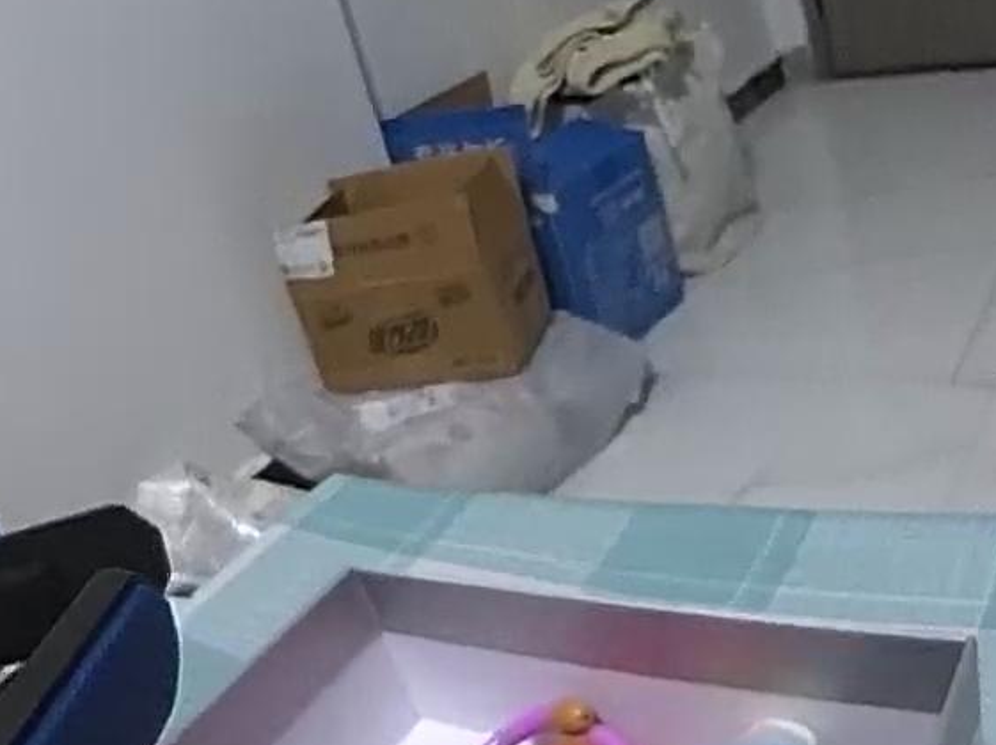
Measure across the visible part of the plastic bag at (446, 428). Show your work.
Actual size ≈ 43.9 cm
Edge pixels: (292, 466), (649, 380)
Size in the image = sqrt((649 - 292)^2 + (466 - 380)^2) = 367 px
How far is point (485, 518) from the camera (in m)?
0.428
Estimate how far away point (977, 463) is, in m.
1.070
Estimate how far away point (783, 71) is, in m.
2.664
